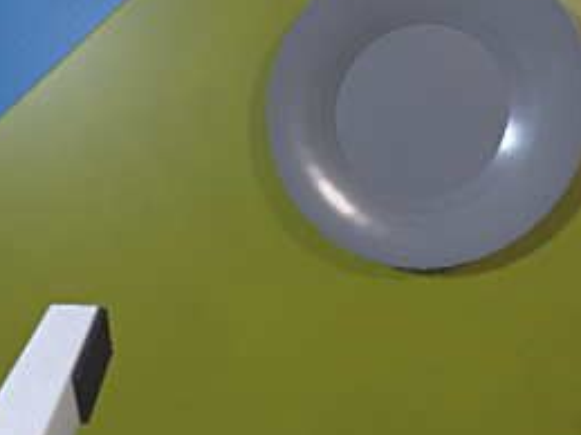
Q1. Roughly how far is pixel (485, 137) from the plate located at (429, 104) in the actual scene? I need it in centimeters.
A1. It's about 3.1 centimeters.

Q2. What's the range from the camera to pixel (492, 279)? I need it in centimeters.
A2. It's about 29.8 centimeters away.

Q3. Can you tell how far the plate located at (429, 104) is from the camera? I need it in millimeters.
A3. Around 287 millimeters.

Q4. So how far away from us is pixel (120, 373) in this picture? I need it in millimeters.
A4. Looks like 315 millimeters.

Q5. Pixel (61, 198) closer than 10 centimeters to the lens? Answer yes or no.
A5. no

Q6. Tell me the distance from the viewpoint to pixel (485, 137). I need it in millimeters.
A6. The camera is 287 millimeters from pixel (485, 137).

